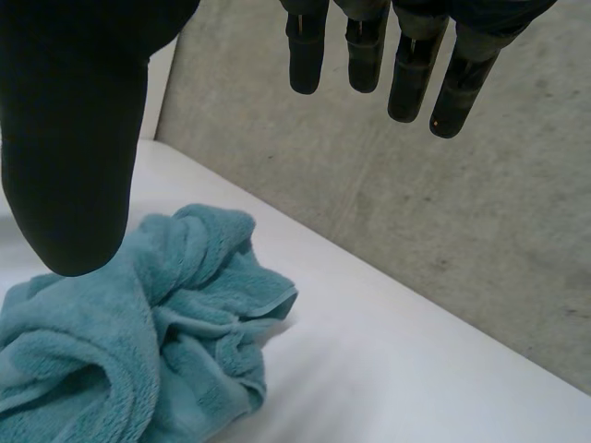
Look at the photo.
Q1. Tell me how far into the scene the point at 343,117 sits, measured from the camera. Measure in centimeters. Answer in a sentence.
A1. The point at 343,117 is at a depth of 71.9 centimeters.

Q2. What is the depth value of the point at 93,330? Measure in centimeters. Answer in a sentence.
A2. The point at 93,330 lies at roughly 22.7 centimeters from the camera.

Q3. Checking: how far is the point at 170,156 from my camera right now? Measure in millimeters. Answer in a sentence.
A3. The camera is separated from the point at 170,156 by 896 millimeters.

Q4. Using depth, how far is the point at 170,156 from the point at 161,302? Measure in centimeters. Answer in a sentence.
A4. The point at 170,156 and the point at 161,302 are 65.0 centimeters apart.

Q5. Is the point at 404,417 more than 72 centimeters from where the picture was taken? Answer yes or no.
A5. no

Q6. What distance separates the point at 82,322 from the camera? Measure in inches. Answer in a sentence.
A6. The depth of the point at 82,322 is 9.0 inches.

